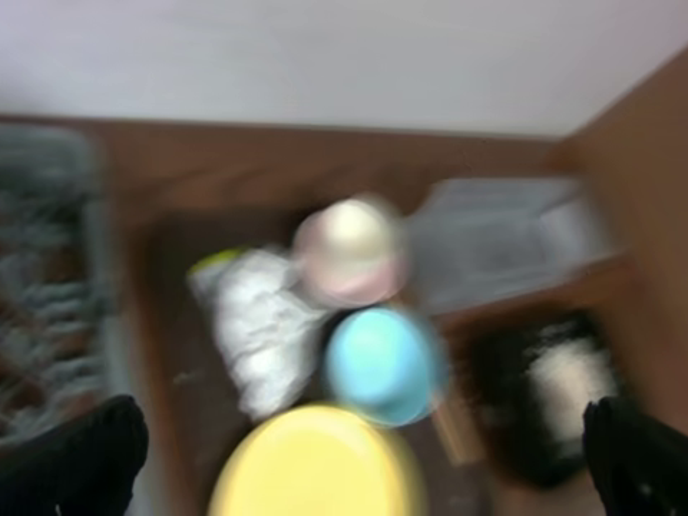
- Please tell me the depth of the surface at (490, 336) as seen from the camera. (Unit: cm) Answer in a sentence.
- From the viewpoint of this photo, the surface at (490, 336) is 62.0cm away.
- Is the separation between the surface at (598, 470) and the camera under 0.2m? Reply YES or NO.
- YES
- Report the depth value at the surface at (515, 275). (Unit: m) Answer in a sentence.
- The distance between the lens and the surface at (515, 275) is 0.695m.
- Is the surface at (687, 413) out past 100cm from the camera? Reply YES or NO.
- NO
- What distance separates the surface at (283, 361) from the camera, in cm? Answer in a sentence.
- The distance between the lens and the surface at (283, 361) is 45.5cm.
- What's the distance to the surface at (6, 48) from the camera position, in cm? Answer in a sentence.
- The estimated depth of the surface at (6, 48) from the camera is 41.4cm.
